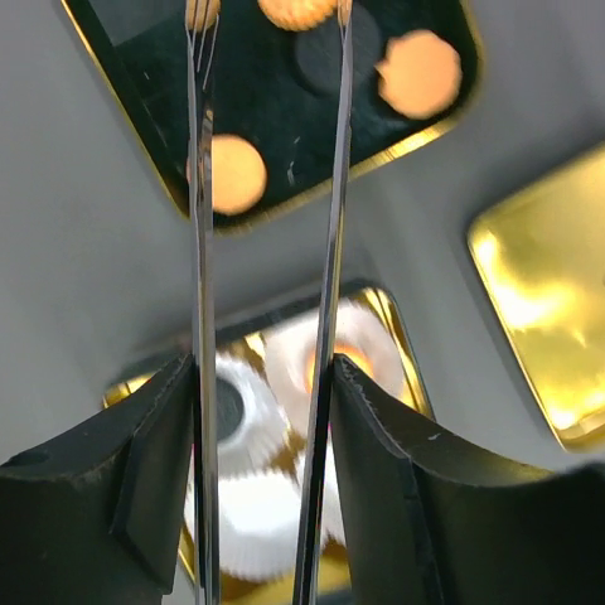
Q: Suppose the round orange cookie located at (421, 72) is slid to the left in the camera's view while the gripper stays still. Relative to the gripper, is the round orange cookie moving toward it or away from it?
A: toward it
Q: Swiping the round orange cookie toward the gripper: left or right, from the camera's view?
A: left
